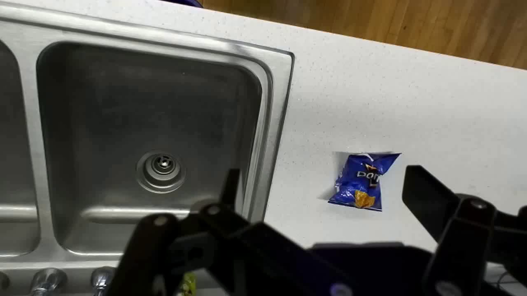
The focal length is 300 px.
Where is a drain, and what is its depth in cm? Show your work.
Location: (159, 171)
Edges: (136, 172), (185, 172)
Span in pixels = 185 - 136 = 49 px
Real span ≈ 11.1 cm
Depth = focal length · real span / span in pixels = 300 · 11.1 / 49 = 68.0 cm
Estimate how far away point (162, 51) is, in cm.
49.0
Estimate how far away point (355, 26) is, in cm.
142.7
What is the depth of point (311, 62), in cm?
54.2
